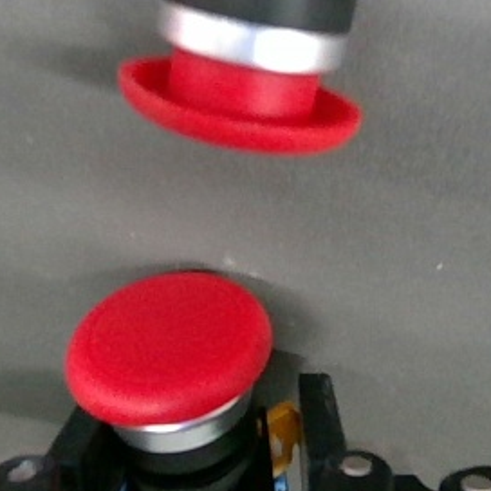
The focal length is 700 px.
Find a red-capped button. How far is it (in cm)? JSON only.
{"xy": [170, 354], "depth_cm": 12.7}
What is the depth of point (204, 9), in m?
0.097
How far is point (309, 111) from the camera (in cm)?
11.0
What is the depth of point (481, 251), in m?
0.147
